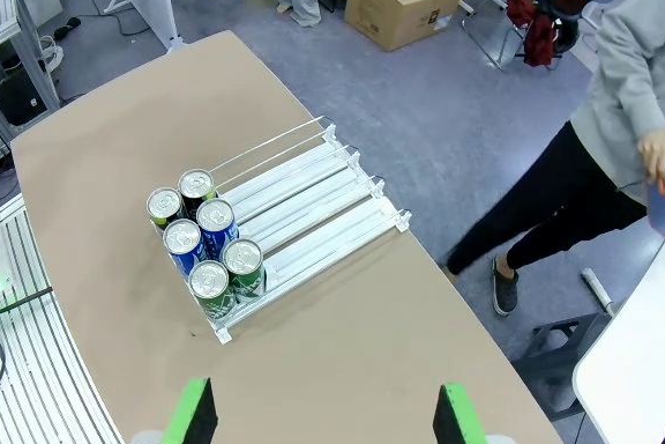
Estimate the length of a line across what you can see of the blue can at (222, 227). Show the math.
Actual size ≈ 4.7 cm
Edges: (202, 234), (235, 223)
Size in pixels = √((235 − 202)² + (234 − 223)²) = 35 px
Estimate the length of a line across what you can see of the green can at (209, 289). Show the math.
Actual size ≈ 4.8 cm
Edges: (195, 297), (228, 281)
Size in pixels = √((228 − 195)² + (297 − 281)²) = 37 px
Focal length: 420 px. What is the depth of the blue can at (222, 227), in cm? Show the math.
Depth = focal length × actual size ÷ size in pixels = 420 × 4.7 ÷ 35 = 56.4 cm
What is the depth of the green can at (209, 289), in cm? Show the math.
Depth = focal length × actual size ÷ size in pixels = 420 × 4.8 ÷ 37 = 54.5 cm
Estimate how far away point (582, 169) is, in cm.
90.1
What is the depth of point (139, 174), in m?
0.724
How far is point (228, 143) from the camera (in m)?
0.762
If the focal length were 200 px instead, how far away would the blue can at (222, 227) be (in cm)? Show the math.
Depth = focal length × actual size ÷ size in pixels = 200 × 4.7 ÷ 35 = 26.9 cm
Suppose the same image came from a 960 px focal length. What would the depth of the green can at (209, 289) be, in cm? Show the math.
Depth = focal length × actual size ÷ size in pixels = 960 × 4.8 ÷ 37 = 124.5 cm
